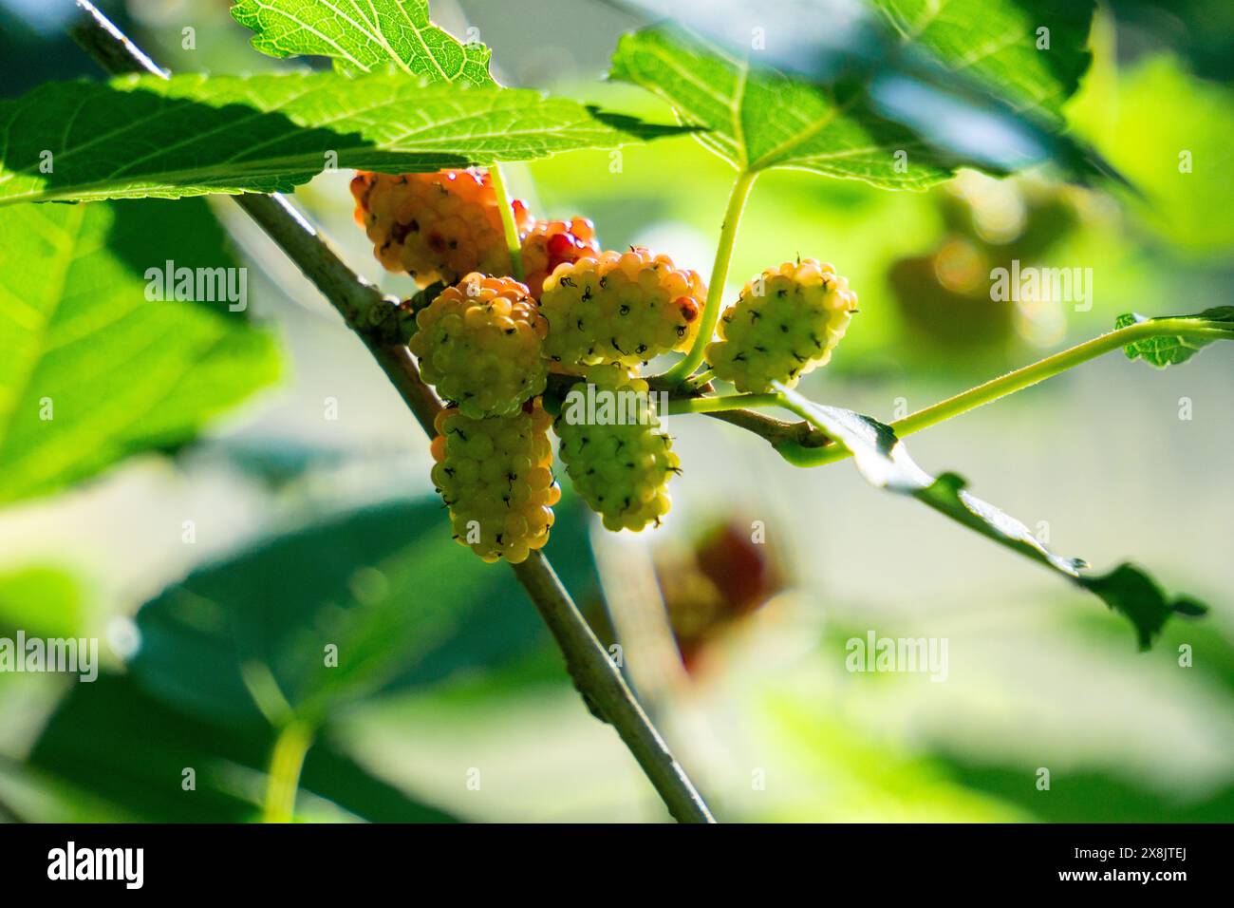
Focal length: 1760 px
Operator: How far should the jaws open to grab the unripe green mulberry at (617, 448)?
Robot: Best guess: 1.0 cm.
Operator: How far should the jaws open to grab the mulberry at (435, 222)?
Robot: Best guess: 1.3 cm.
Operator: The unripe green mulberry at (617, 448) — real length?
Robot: 1.7 cm end to end.
